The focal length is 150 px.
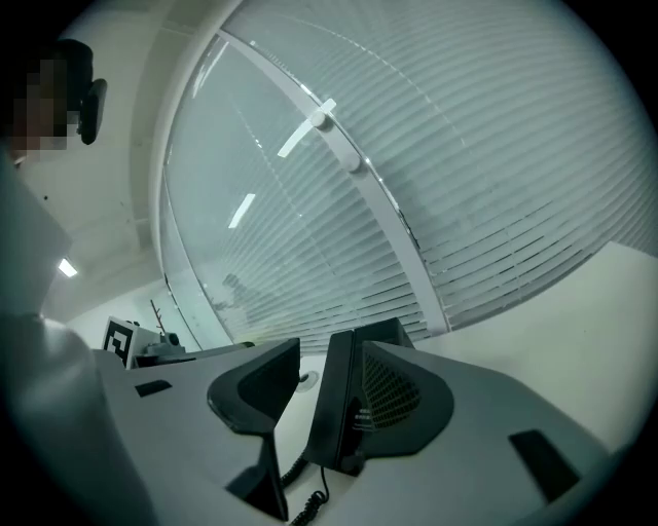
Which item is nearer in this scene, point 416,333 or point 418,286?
point 418,286

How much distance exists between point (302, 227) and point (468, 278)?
34.3 cm

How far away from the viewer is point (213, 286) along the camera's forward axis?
698 millimetres

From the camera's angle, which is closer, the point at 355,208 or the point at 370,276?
the point at 355,208

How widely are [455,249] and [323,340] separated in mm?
415

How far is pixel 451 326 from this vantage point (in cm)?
23.4

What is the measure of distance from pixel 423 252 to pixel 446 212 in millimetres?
75

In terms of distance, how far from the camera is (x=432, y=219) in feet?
0.709

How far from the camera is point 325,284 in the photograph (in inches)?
14.64

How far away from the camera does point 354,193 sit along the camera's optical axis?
0.270 metres

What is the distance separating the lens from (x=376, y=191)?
0.224m

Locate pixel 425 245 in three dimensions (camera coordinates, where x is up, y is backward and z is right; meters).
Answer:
(0.029, -0.232, 0.157)

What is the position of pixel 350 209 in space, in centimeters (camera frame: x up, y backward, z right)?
(10.2, -28.4, 3.8)

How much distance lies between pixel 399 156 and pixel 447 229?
0.139 meters

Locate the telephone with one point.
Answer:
[337, 402]

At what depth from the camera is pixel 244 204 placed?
1.359ft

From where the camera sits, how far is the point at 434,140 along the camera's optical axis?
17.4 cm

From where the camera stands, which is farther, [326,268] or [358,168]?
[326,268]
